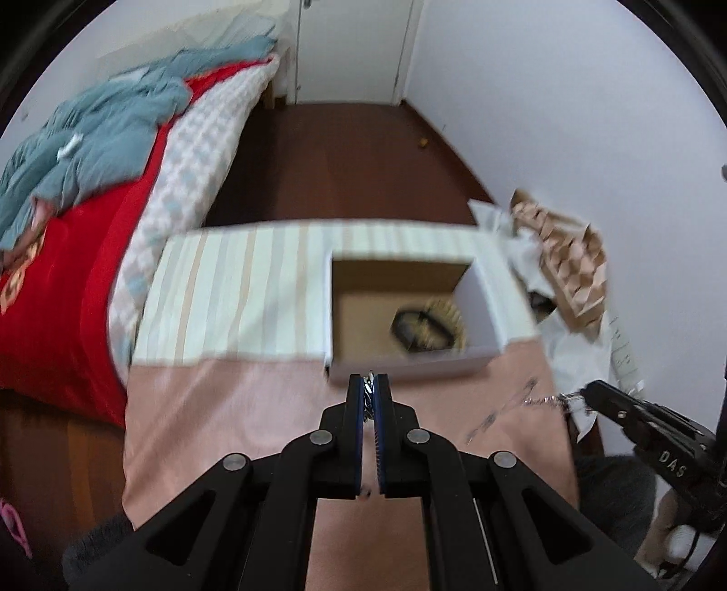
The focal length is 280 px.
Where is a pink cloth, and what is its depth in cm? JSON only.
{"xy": [187, 417], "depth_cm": 24.3}
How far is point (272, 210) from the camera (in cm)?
105.1
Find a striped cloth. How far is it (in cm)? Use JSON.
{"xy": [243, 290], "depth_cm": 34.0}
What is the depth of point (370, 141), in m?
1.46
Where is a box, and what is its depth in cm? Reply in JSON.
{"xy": [367, 290], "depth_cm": 35.5}
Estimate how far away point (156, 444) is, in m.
0.22
